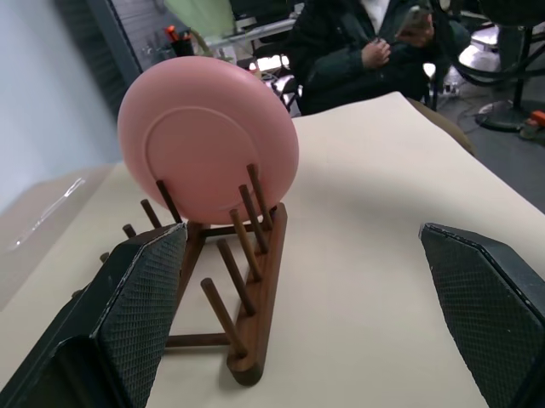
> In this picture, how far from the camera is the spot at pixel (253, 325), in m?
0.263 metres.
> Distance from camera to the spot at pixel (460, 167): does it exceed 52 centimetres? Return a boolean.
False
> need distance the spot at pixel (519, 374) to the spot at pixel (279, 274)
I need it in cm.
27.0 centimetres.
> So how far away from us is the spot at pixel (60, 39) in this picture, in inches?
36.5 inches.
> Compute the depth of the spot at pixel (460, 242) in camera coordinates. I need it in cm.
8.0 centimetres.
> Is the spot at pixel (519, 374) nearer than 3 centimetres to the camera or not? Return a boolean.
False
